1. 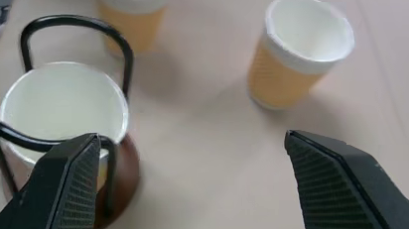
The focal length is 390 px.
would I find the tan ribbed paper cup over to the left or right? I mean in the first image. right
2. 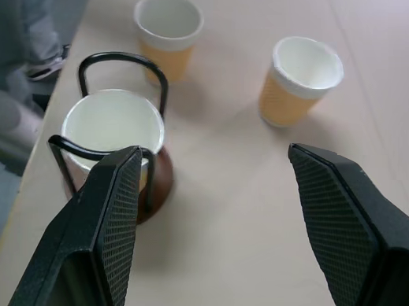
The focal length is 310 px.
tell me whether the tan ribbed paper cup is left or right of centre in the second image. right
